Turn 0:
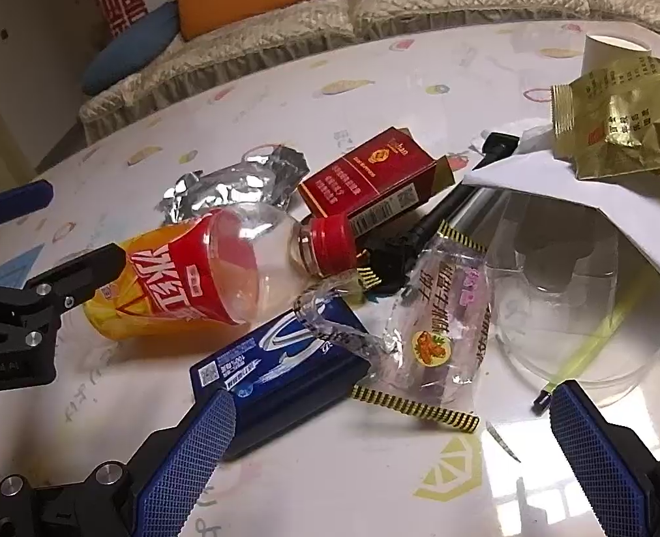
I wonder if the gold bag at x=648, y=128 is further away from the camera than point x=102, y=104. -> no
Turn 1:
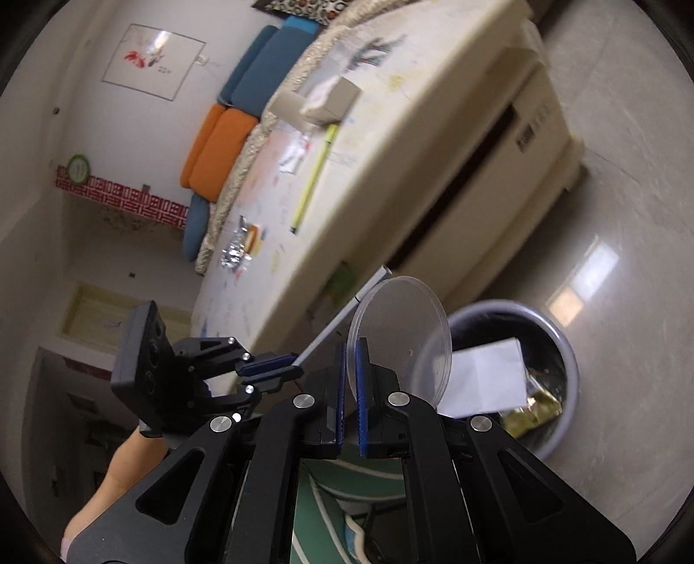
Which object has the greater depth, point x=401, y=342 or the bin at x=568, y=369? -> Of point x=401, y=342 and the bin at x=568, y=369, the more distant from the viewpoint is the bin at x=568, y=369.
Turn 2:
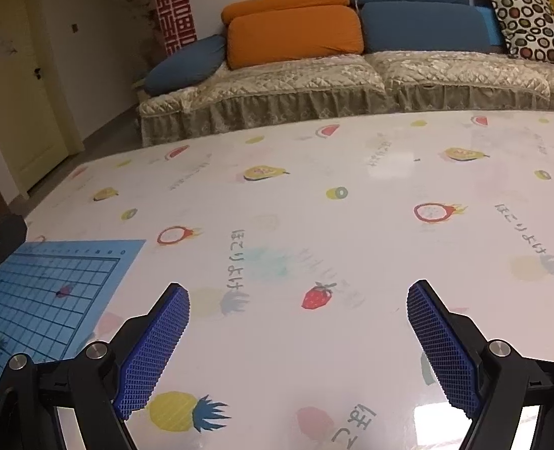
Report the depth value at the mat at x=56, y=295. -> In camera coordinates, the mat at x=56, y=295 has a depth of 29.5 cm.
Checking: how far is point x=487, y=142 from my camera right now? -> Measured from the camera, point x=487, y=142 is 38.8 cm away.
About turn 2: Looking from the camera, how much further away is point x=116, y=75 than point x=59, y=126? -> The additional distance from the camera to point x=116, y=75, beyond point x=59, y=126, is 53.4 cm.
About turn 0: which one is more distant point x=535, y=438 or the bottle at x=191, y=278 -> Of point x=535, y=438 and the bottle at x=191, y=278, the more distant from the viewpoint is the bottle at x=191, y=278.
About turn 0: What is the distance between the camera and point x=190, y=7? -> Seen from the camera, point x=190, y=7 lies at a depth of 145.8 cm.
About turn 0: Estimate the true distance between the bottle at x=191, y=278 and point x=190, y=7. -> The distance of the bottle at x=191, y=278 from point x=190, y=7 is about 182.4 cm.
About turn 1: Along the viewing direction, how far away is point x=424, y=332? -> From the lens, point x=424, y=332 is about 16.3 cm away.
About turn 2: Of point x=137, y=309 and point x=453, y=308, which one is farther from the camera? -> Measured from the camera, the farther of point x=453, y=308 and point x=137, y=309 is point x=137, y=309.
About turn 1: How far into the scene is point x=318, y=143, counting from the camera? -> The distance from the camera to point x=318, y=143 is 37.8 cm.
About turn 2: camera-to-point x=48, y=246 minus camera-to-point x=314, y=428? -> Along the optical axis, point x=48, y=246 is offset behind point x=314, y=428 by 22.5 cm.
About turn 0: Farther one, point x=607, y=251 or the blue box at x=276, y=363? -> Between point x=607, y=251 and the blue box at x=276, y=363, the more distant from the lens is the blue box at x=276, y=363.
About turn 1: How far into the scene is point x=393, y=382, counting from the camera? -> Looking through the camera, point x=393, y=382 is about 9.2 cm away.
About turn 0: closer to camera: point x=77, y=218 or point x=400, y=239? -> For point x=77, y=218 versus point x=400, y=239, closer to the camera is point x=400, y=239.
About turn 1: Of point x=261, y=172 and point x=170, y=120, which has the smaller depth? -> Measured from the camera, the closer of point x=261, y=172 and point x=170, y=120 is point x=261, y=172.
